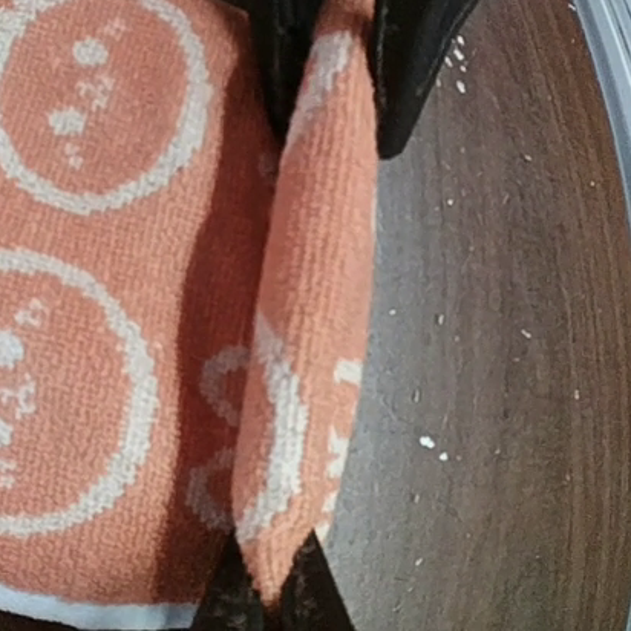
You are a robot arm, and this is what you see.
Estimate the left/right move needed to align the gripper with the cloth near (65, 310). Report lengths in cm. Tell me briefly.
About 3.7 centimeters to the left.
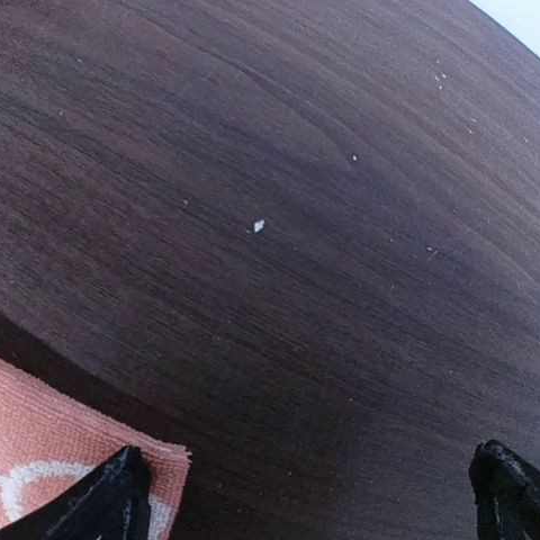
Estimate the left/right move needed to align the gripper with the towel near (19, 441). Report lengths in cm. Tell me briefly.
About 8.7 centimeters to the left.
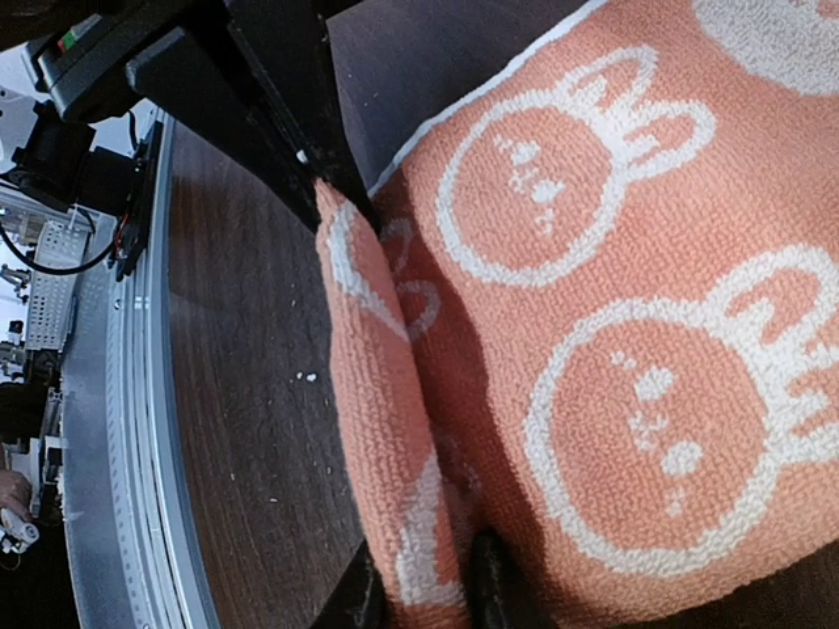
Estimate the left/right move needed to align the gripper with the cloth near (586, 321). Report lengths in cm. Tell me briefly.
About 3.1 centimeters to the right.
